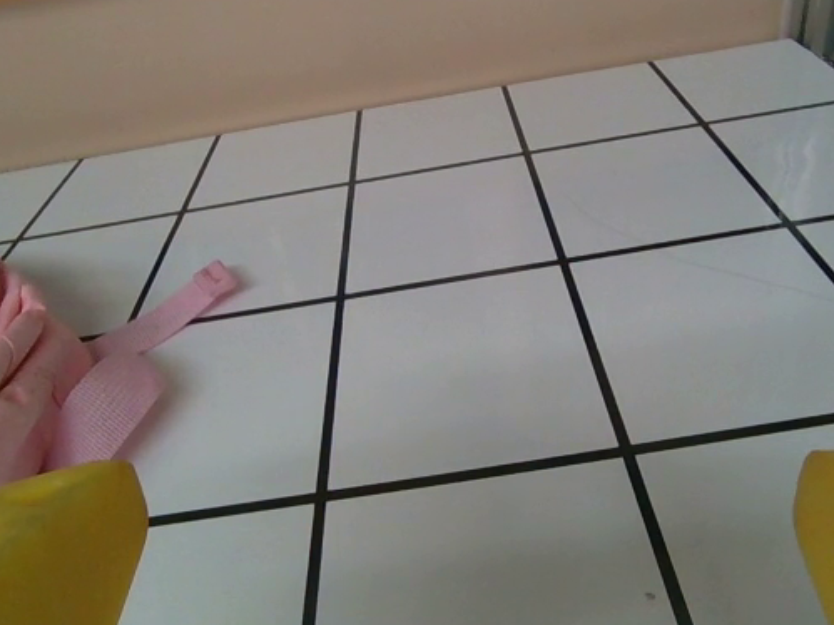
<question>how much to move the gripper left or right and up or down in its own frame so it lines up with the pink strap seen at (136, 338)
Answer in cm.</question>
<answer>left by 14.1cm; down by 9.3cm</answer>
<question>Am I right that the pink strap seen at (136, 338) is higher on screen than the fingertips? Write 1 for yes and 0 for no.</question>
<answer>1</answer>
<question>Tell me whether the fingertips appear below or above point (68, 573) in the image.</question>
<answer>above</answer>
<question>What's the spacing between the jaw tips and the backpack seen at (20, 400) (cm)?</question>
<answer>18.0cm</answer>
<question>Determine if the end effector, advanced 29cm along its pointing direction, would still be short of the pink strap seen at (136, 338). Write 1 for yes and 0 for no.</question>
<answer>0</answer>
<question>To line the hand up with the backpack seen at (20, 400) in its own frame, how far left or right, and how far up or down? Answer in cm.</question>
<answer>left by 13.9cm; down by 6.3cm</answer>
